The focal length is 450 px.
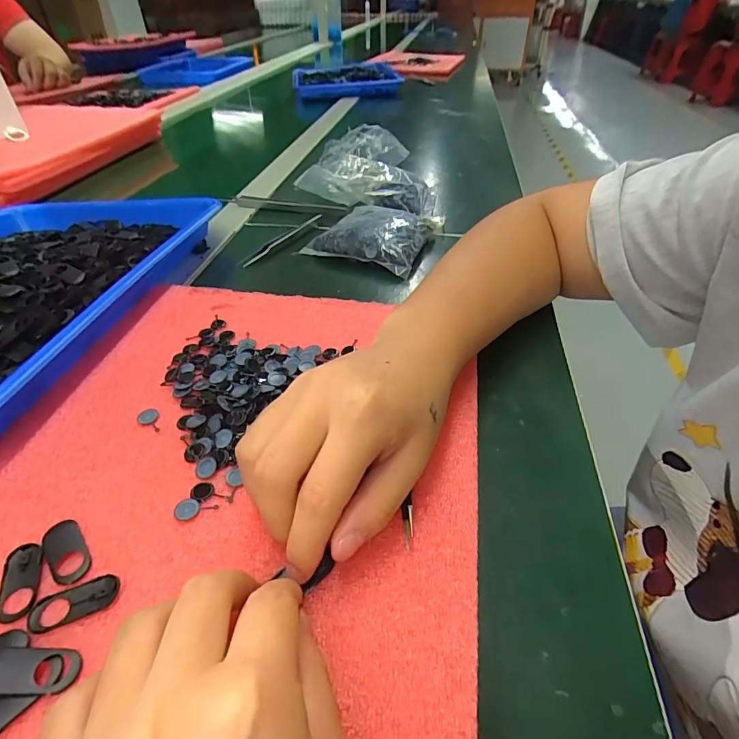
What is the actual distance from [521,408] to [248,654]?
20.0cm

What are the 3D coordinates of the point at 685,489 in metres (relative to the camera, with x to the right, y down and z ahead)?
(0.204, 0.078, 0.288)

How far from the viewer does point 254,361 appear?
0.896ft

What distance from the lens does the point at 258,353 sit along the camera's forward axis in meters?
0.282

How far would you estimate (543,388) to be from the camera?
275mm

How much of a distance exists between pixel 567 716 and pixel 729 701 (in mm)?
99

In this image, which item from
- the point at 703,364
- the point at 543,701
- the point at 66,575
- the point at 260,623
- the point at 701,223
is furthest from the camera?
the point at 703,364

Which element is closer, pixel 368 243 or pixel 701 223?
pixel 701 223

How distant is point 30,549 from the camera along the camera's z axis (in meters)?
0.188

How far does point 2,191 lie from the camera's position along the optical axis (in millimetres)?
509

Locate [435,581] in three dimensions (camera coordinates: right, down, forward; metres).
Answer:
(0.027, 0.085, 0.179)

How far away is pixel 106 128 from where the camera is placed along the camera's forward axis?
81.9 centimetres

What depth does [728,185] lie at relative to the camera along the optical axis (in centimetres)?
21.5

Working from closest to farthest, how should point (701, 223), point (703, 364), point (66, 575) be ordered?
point (66, 575)
point (701, 223)
point (703, 364)

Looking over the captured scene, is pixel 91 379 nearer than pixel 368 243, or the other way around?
pixel 91 379

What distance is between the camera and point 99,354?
0.292 meters

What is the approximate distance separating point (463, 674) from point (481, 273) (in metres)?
0.215

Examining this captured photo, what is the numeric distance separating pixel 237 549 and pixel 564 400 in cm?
19.7

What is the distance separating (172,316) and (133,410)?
9.5 centimetres

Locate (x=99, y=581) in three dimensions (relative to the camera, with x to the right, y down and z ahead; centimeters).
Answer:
(-10.8, 8.5, 17.8)

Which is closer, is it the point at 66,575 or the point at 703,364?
the point at 66,575

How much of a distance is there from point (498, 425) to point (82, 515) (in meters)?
0.213

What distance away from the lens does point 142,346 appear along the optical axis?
0.977 feet
